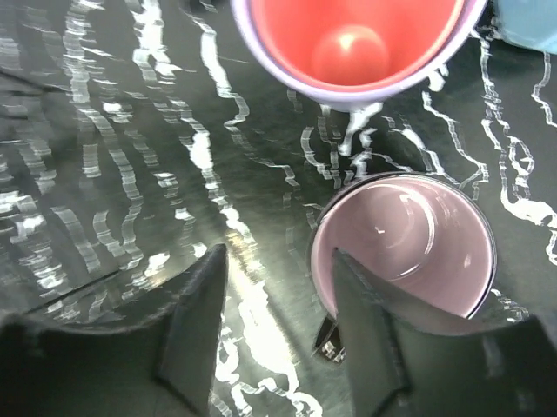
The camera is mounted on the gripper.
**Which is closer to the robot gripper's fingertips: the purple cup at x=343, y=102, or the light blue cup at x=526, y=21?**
The purple cup.

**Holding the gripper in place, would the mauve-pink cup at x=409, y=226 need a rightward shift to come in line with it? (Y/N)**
N.

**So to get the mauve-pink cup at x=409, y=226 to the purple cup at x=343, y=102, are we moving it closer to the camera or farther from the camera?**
Closer.

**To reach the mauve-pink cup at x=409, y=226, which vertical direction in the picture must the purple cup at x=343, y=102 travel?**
Down.

